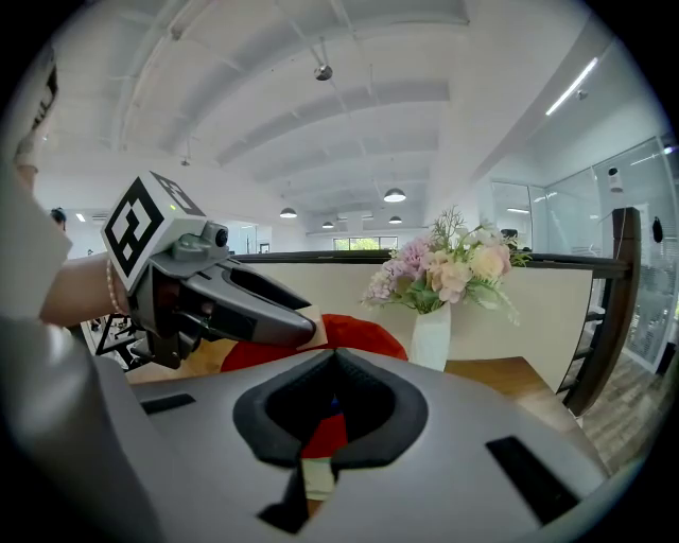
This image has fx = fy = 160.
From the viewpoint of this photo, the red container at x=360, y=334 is 0.7 feet away.
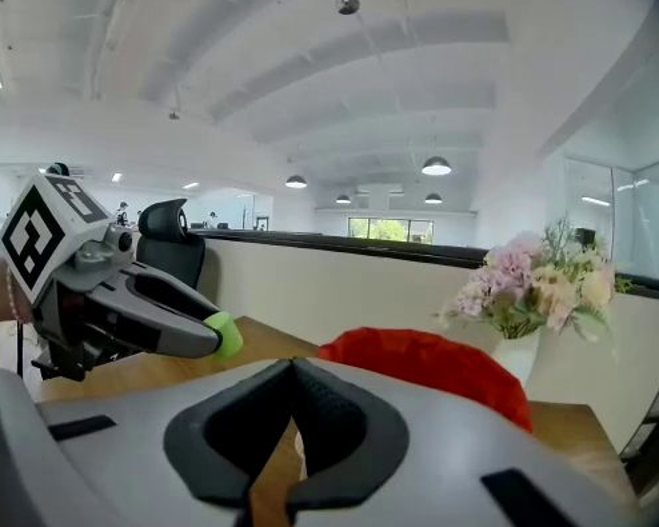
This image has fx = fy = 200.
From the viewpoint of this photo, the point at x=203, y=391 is 0.2 feet away.
